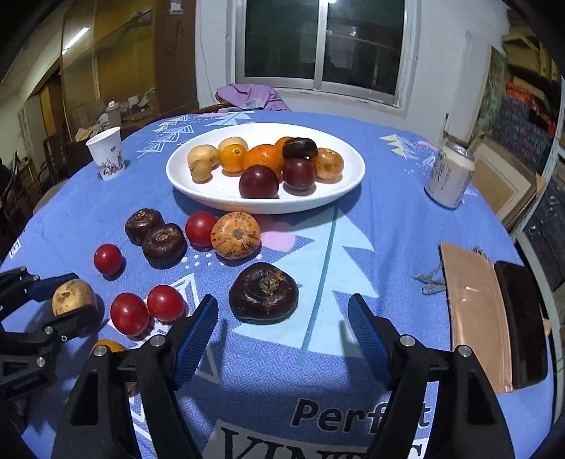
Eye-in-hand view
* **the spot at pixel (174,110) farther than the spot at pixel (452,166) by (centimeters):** 79.0
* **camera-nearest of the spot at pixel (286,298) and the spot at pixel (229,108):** spot at pixel (286,298)
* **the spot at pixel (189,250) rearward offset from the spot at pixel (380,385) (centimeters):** 7.9
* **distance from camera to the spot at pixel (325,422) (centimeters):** 9.3
